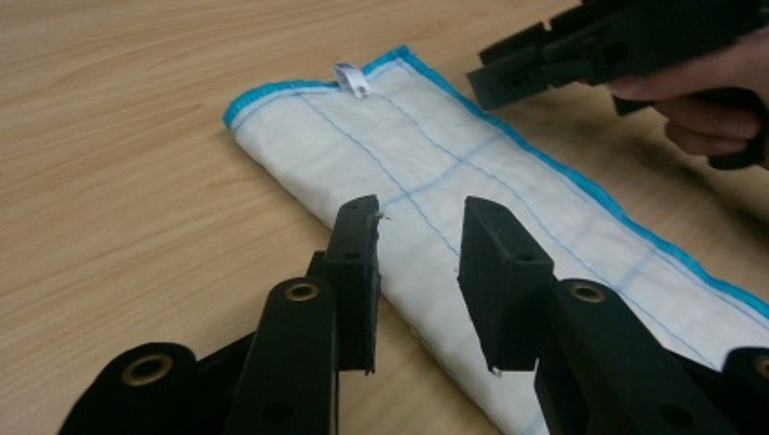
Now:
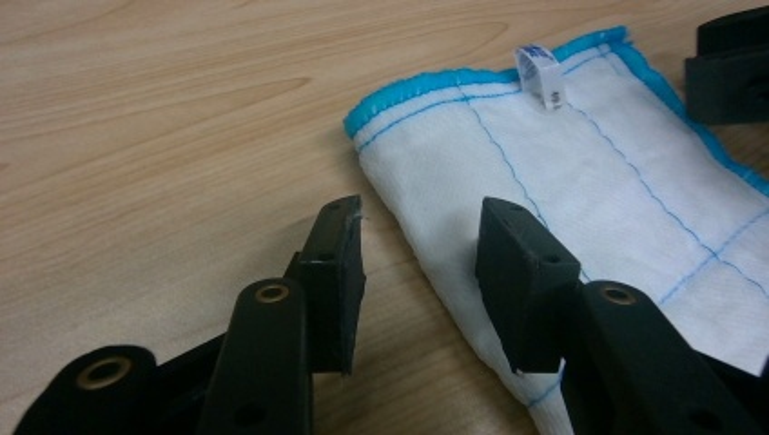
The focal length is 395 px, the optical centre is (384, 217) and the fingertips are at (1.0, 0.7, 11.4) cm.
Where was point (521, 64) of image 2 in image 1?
[337, 74]
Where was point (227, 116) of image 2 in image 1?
[148, 131]
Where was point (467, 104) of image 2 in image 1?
[298, 96]
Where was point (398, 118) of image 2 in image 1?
[254, 109]
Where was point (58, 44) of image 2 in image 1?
[24, 104]
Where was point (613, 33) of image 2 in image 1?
[400, 50]
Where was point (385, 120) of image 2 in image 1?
[246, 111]
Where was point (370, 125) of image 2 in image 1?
[238, 116]
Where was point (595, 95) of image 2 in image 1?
[392, 86]
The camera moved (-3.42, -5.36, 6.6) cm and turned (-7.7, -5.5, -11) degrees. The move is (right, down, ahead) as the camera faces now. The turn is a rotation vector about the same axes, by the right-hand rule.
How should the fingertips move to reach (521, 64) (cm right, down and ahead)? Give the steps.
Same point in image 1: (337, 74)
Lens distortion: small
Without the rotation = (337, 74) rotated by (7.7, 5.5, 11) degrees = (408, 8)
Disparity in x = 408 - 521 = -113 px
Pixels from centre = 408 - 384 = 24 px
Depth = (focal length · move right - pixels from centre · move ahead) / disparity = (395 · (-3.42) - 24 · 6.6) / (-113) = (-1350.9 - 158.4) / (-113) = -1509.3 / (-113) = 13.4 cm
Right of the camera = (x - centre x) · depth / focal length = (521 - 384) · 13.4 / 395 = 4.6 cm
Down from the camera = (y - centre y) · depth / focal length = (64 - 217) · 13.4 / 395 = -5.2 cm
From the fingertips = (right, down, depth) - fingertips = (4.6, -5.2, 13.4) - (1.0, 0.7, 11.4) = (3.6, -5.9, 2.0) cm
Between the fingers? no
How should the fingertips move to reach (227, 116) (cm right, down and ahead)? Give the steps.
Same point in image 1: (148, 131)
Lens distortion: small
Without the rotation = (148, 131) rotated by (7.7, 5.5, 11) degrees = (213, 39)
Disparity in y = 39 - 116 = -77 px
Pixels from centre = 39 - 217 = -178 px
Depth = (focal length · move down - pixels from centre · move ahead) / disparity = (395 · (-5.36) - (-178) · 6.6) / (-77) = (-2117.2 - (-1174.8)) / (-77) = -942.4 / (-77) = 12.2 cm
Right of the camera = (x - centre x) · depth / focal length = (227 - 384) · 12.2 / 395 = -4.8 cm
Down from the camera = (y - centre y) · depth / focal length = (116 - 217) · 12.2 / 395 = -3.1 cm
From the fingertips = (right, down, depth) - fingertips = (-4.8, -3.1, 12.2) - (1.0, 0.7, 11.4) = (-5.8, -3.8, 0.8) cm
Between the fingers? no
